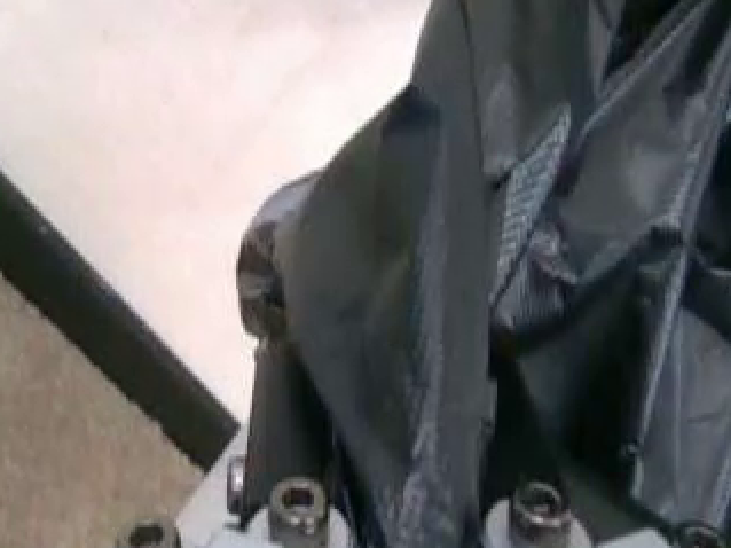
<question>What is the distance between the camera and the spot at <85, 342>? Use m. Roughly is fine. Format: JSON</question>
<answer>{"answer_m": 0.51}</answer>
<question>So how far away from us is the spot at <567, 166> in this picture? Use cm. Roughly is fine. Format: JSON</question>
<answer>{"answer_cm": 13}</answer>
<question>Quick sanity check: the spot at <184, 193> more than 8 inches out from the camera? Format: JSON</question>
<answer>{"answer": true}</answer>
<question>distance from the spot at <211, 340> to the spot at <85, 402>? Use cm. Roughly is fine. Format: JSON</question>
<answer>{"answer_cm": 10}</answer>
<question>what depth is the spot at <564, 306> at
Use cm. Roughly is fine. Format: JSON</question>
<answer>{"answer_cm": 13}</answer>
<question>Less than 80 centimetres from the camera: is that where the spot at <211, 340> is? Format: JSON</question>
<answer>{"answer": true}</answer>
